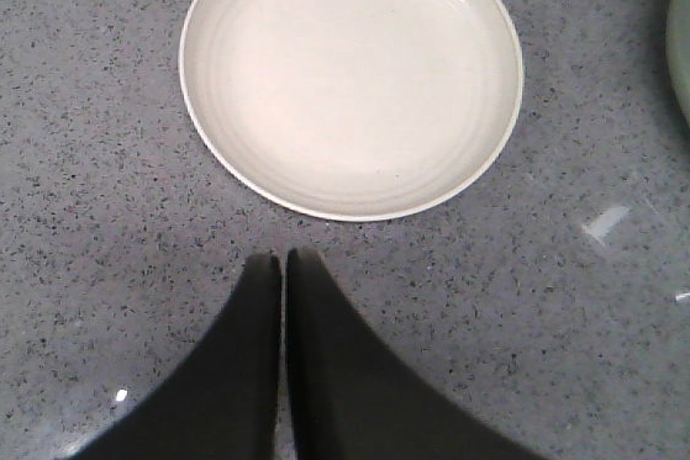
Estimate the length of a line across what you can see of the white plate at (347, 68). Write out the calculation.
True size ≈ 19.3 cm
Edges: (183, 27), (518, 111)
Size in the image = sqrt((518 - 183)^2 + (111 - 27)^2) = 345 px
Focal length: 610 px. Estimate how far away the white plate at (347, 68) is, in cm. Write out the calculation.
Distance from the camera = focal length * true size / size in the image = 610 * 19.3 / 345 = 34.1 cm
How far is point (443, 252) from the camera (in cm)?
33.5
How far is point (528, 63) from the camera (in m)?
0.382
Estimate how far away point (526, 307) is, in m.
0.326
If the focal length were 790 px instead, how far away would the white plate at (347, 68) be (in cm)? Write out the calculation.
Distance from the camera = focal length * true size / size in the image = 790 * 19.3 / 345 = 44.2 cm
